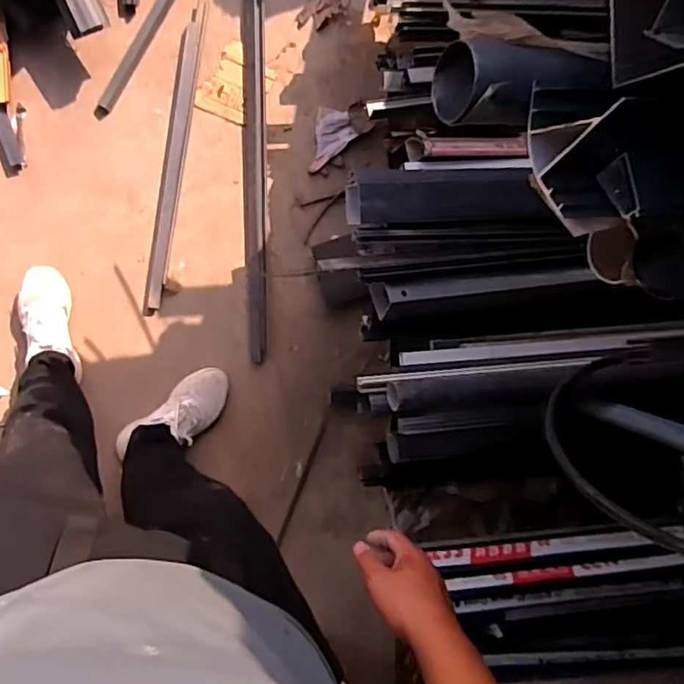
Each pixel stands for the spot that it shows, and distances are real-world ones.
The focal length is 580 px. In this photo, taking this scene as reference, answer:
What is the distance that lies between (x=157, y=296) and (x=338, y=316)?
43.8cm

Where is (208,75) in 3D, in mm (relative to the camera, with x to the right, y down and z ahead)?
(-309, -620, 1233)

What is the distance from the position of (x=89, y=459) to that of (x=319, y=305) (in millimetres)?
689

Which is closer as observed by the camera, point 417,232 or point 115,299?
point 417,232

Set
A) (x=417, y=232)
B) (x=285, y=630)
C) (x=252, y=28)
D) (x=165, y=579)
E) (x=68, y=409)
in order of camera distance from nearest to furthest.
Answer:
(x=165, y=579) → (x=285, y=630) → (x=68, y=409) → (x=417, y=232) → (x=252, y=28)

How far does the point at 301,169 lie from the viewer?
1329 millimetres

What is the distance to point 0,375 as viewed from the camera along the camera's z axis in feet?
3.886

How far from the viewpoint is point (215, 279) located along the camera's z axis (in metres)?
1.322

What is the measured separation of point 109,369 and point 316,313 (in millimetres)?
508

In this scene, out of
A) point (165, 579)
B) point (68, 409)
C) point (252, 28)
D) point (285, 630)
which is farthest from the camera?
point (252, 28)

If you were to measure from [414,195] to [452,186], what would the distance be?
0.237 feet

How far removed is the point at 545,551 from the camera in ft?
4.382

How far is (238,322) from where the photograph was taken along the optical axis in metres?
1.361

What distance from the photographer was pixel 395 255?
44.61 inches

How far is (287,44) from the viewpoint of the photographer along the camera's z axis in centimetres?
128.5

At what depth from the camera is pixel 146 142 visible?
1.209 meters

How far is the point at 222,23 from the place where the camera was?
122.7 centimetres

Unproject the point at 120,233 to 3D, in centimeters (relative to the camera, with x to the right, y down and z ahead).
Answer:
(-51.2, -24.9, 123.9)

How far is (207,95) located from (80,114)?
0.965 feet

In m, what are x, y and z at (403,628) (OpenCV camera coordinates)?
(0.047, 0.253, 0.593)

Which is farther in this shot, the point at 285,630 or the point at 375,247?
the point at 375,247

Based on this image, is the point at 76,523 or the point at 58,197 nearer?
the point at 76,523

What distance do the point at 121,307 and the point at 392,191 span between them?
0.665m
